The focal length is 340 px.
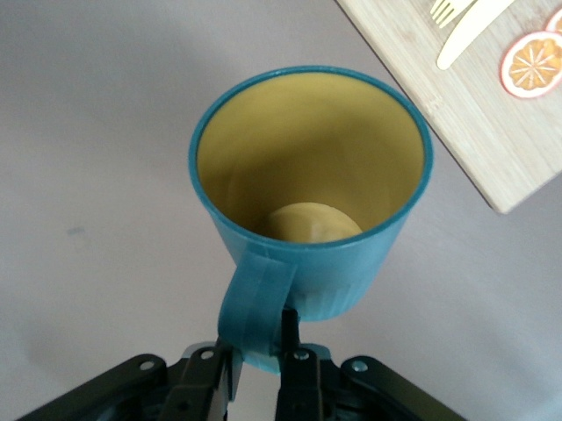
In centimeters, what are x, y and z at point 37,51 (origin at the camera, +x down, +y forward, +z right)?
(-15.7, 32.4, -23.7)

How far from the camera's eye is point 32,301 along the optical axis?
0.39 meters

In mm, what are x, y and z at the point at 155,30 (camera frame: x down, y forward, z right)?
(-176, 322, -122)

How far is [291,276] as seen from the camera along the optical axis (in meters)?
0.11

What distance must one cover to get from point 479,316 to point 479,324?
1.1 cm

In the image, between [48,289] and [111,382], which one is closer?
[111,382]

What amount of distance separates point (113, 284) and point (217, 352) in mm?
322

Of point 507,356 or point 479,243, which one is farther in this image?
point 507,356

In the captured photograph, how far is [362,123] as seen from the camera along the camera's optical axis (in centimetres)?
14.6

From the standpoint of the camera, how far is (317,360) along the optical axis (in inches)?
4.56

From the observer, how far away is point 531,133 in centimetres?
34.1

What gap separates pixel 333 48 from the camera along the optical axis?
0.33 m

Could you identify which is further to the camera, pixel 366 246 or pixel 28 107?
pixel 28 107

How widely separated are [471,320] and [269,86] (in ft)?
1.34

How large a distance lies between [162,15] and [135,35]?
0.03m

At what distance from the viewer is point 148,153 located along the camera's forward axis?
1.157 feet

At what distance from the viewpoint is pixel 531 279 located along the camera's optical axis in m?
0.40

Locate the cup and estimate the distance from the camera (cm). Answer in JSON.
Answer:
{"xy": [307, 176], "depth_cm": 18.6}
